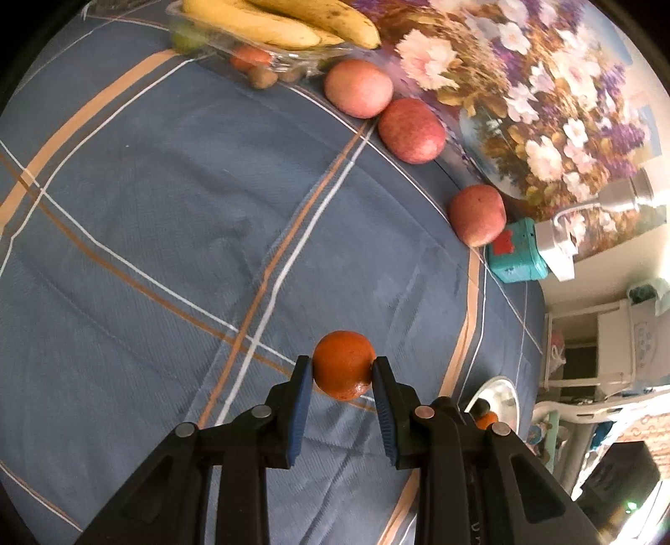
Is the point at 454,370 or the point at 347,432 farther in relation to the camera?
the point at 454,370

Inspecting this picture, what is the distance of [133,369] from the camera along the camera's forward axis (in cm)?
10.8

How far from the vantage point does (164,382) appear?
118 millimetres

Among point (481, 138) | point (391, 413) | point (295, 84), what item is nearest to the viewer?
point (391, 413)

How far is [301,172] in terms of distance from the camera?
7.28 inches

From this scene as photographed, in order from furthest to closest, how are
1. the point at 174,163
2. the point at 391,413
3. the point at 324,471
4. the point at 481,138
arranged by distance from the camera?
the point at 481,138 → the point at 324,471 → the point at 174,163 → the point at 391,413

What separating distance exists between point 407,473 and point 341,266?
0.684ft

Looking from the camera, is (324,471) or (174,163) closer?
(174,163)

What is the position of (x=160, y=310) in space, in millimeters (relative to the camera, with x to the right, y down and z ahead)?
(-103, 9, 123)

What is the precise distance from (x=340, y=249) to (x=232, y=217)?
8.4 cm

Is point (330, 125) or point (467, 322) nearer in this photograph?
point (330, 125)

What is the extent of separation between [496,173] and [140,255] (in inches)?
15.96

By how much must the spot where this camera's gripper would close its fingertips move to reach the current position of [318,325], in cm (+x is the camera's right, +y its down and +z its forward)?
(-1.3, -1.3, 4.7)

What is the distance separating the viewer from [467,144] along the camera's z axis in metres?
0.27

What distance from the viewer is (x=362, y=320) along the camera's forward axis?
0.20m

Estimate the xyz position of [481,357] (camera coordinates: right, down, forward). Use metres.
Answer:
(0.177, 0.079, 0.279)

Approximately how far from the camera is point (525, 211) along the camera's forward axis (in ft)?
1.02

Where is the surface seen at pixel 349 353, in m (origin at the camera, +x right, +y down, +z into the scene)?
(0.005, 0.027, 0.116)

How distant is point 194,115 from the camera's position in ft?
0.46

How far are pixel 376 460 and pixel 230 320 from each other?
6.47 inches

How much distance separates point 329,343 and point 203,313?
79mm

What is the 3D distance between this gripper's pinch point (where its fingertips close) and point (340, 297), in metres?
0.07

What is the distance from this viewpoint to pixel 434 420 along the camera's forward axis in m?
0.07

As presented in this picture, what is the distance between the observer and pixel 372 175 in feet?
0.73

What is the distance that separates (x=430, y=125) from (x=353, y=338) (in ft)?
0.76

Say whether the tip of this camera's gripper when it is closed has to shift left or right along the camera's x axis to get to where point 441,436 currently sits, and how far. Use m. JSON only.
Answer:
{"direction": "right", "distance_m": 0.030}

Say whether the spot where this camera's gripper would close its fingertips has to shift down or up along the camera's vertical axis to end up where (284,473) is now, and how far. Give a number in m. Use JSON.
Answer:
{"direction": "down", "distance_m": 0.090}
